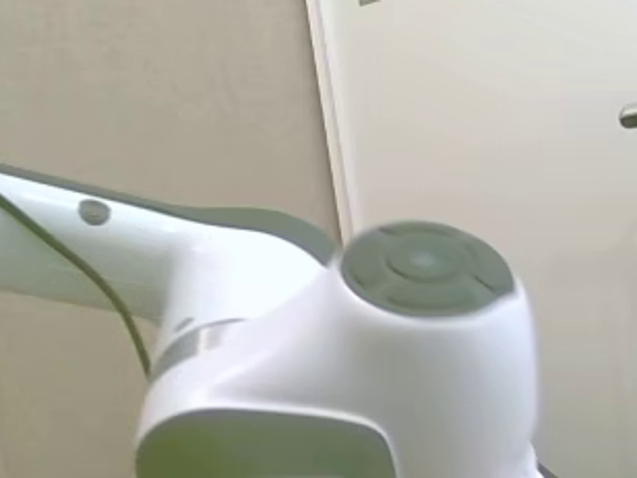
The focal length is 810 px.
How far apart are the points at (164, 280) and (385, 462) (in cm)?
16.3
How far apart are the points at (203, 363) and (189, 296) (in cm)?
7.2
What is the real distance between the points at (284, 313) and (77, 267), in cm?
11.1
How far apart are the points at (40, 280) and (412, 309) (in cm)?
20.1
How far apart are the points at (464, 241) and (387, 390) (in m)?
0.073
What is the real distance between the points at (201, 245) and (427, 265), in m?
0.137
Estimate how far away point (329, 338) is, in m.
0.315
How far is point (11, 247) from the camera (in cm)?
37.2
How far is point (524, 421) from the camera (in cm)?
32.7
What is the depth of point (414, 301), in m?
0.304
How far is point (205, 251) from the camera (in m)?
0.399
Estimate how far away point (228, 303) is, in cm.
36.7
